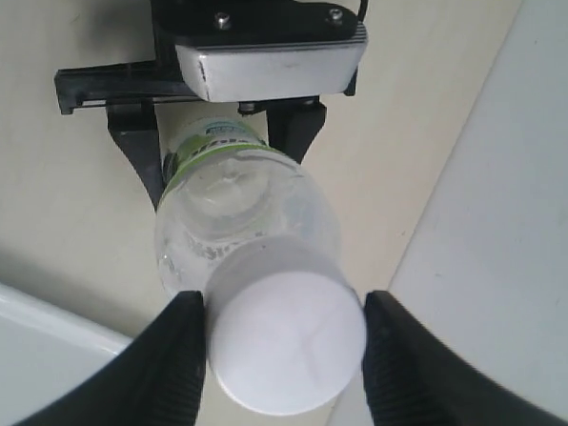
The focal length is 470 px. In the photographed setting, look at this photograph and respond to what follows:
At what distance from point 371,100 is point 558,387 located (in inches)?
9.75

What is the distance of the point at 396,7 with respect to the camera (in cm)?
38.8

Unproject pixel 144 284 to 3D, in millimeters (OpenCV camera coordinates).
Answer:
(-94, 48, 317)

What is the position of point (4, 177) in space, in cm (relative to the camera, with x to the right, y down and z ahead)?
(-15.3, -1.9, 25.8)

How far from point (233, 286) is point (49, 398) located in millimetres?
249

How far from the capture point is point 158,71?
241 millimetres

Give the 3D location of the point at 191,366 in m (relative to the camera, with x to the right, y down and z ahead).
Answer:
(-0.016, 0.026, 0.083)

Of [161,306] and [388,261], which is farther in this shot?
[388,261]

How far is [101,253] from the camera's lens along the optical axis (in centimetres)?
29.7

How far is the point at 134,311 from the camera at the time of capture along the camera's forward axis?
0.317 metres

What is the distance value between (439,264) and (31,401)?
331 mm

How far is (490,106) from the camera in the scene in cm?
45.8

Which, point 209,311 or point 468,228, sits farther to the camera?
point 468,228

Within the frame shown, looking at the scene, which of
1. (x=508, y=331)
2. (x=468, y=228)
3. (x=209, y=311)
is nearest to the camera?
(x=209, y=311)

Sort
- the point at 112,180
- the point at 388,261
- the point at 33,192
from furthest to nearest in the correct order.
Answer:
1. the point at 388,261
2. the point at 112,180
3. the point at 33,192

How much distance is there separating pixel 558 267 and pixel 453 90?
190 mm

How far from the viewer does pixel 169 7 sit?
0.182 m

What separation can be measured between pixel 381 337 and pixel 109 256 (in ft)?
0.800

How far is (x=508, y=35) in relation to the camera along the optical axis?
475 mm

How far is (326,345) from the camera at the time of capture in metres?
0.107

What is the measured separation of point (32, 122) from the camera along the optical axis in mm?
260

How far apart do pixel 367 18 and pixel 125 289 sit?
275 mm
